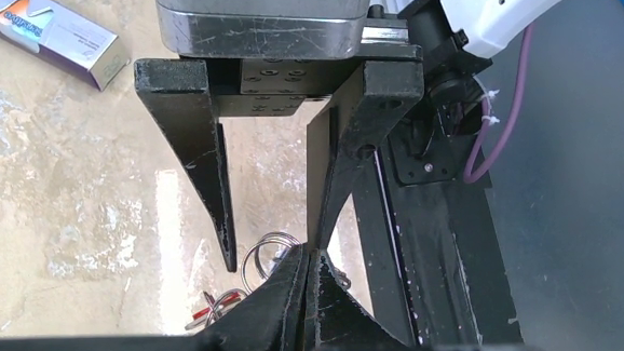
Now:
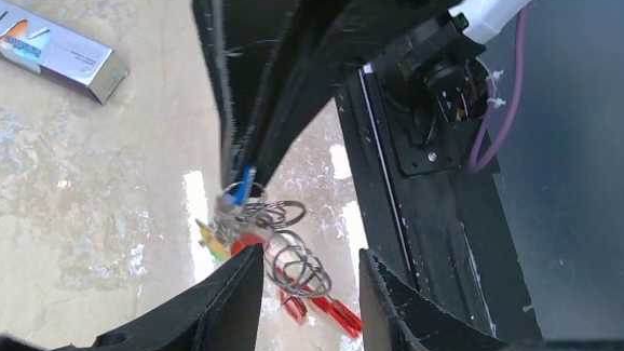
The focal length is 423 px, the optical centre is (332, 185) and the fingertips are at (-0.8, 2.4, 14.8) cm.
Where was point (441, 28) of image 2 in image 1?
[442, 42]
